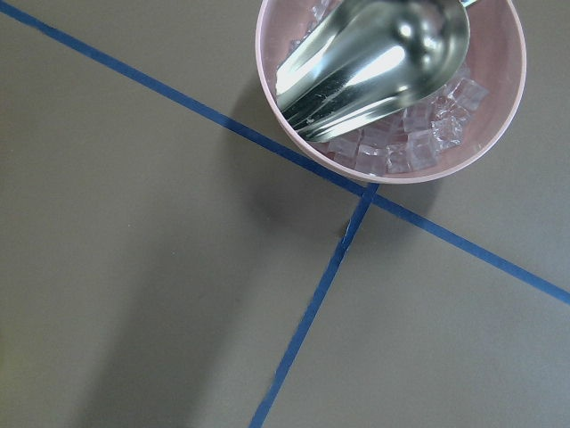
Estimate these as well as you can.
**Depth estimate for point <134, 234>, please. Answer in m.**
Approx. 0.361 m

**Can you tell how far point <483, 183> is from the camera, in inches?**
Approx. 15.2 in

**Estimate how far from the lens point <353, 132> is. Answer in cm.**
Approx. 32.8 cm

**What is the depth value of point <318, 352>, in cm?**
Approx. 35.9 cm

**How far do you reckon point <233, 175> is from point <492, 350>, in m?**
Approx. 0.281 m

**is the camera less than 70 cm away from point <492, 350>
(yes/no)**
Yes

